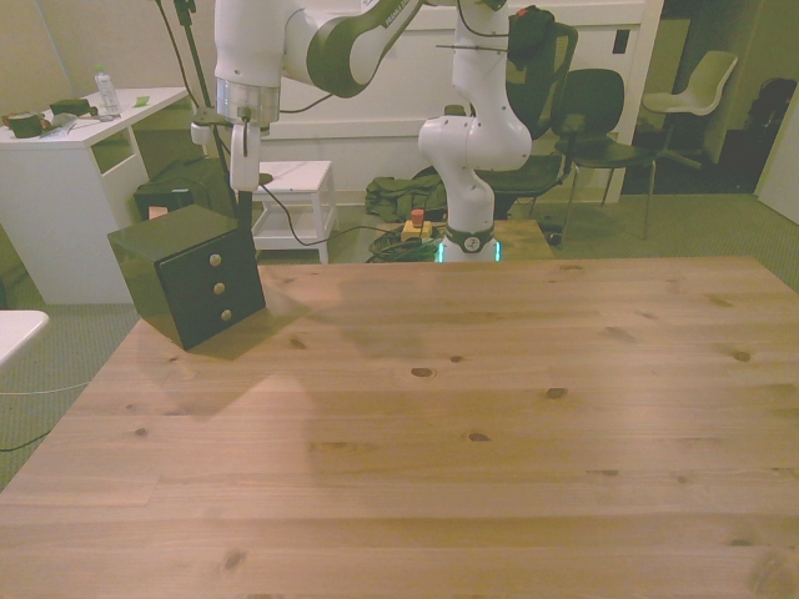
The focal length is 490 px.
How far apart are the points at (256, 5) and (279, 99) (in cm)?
11.4
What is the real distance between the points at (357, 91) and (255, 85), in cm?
13.6
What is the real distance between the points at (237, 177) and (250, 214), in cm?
12.1
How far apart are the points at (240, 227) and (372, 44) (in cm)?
33.1
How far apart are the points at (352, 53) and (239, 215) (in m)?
0.290
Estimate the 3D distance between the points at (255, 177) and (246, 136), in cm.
5.3
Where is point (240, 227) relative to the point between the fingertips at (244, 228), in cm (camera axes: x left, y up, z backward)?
0.2, 0.0, 1.1
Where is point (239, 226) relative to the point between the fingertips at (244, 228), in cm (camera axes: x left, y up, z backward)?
0.4, 0.2, 1.3
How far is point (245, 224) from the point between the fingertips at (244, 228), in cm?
1.6
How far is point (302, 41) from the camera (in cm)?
63.9
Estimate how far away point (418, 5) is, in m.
0.725
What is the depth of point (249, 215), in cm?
74.7
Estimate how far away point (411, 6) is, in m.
0.709
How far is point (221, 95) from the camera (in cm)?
64.0
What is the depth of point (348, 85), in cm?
65.0
